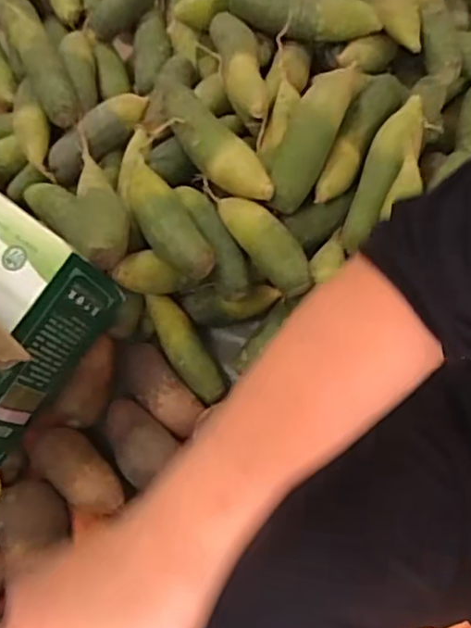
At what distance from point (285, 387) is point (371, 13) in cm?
77.1

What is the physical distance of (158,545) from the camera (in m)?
0.231

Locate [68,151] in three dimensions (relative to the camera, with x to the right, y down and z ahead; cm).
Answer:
(-23.4, -21.7, 89.3)

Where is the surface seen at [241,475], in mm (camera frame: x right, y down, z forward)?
(3, 73, 250)

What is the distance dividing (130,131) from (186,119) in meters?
0.140

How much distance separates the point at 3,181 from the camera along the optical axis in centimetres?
96.9

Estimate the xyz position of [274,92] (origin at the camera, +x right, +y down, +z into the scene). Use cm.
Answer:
(5.4, -28.4, 84.2)

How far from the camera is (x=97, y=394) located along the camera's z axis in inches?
30.54

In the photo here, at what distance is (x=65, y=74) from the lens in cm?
90.4

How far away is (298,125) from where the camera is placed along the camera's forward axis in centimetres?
75.7

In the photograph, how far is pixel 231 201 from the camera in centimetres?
77.7

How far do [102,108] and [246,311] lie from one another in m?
0.353

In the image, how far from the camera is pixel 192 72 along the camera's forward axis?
957 millimetres

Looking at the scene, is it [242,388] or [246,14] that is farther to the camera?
[246,14]

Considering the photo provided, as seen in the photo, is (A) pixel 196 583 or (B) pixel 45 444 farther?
(B) pixel 45 444

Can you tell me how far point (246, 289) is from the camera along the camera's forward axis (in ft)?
2.470

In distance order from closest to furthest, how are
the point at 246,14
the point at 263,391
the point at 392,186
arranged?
the point at 263,391 → the point at 392,186 → the point at 246,14

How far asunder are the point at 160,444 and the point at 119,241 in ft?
0.814

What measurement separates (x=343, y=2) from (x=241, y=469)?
2.638ft

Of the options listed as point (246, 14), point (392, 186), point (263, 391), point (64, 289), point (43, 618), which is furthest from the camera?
point (246, 14)

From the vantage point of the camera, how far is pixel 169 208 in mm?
755

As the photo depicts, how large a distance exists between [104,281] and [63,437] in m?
0.211

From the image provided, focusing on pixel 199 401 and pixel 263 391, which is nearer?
pixel 263 391
